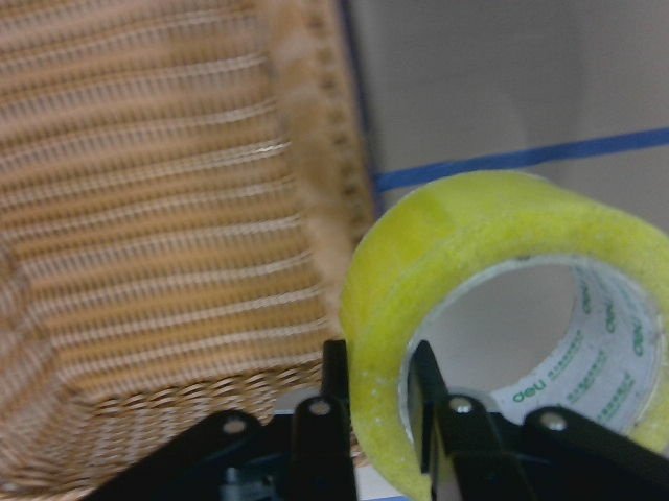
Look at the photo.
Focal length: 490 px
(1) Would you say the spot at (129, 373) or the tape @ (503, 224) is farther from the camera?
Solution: The spot at (129, 373)
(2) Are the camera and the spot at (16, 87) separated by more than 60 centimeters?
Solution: Nope
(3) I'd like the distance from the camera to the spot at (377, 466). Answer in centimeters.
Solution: About 14.9 centimeters
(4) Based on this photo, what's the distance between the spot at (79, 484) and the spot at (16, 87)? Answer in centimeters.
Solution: About 20.3 centimeters
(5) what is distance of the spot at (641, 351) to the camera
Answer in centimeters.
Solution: About 15.3 centimeters
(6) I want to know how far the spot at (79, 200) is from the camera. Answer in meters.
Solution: About 0.253 meters
